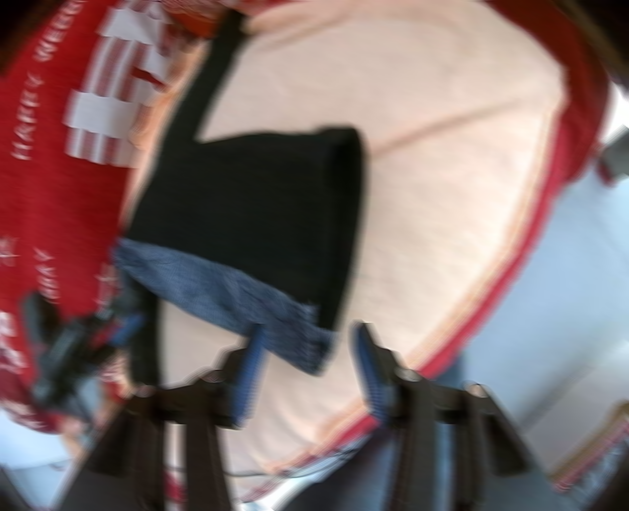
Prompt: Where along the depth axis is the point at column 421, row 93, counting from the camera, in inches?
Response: 3.7

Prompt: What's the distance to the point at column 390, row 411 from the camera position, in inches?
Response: 2.5

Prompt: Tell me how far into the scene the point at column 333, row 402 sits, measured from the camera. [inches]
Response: 6.2

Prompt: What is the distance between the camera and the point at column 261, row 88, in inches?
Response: 5.9

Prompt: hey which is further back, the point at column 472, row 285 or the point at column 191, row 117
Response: point at column 191, row 117

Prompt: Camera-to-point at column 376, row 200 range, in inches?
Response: 4.7

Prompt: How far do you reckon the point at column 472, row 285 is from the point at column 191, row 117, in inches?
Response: 12.4

